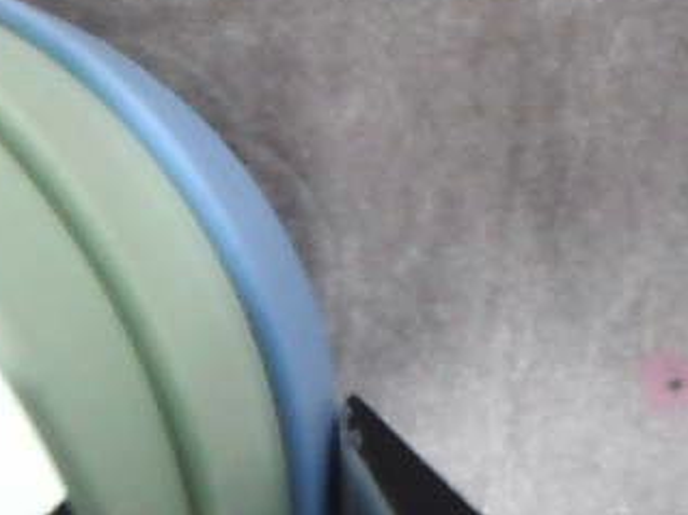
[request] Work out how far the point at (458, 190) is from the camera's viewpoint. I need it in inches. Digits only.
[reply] 6.7
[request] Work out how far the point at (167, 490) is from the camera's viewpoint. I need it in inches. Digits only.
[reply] 3.5
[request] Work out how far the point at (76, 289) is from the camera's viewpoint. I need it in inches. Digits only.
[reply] 3.4
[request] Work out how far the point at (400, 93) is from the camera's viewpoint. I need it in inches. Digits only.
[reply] 6.8
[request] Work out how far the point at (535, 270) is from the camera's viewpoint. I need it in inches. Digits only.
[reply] 6.6
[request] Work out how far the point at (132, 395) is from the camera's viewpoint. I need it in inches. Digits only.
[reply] 3.4
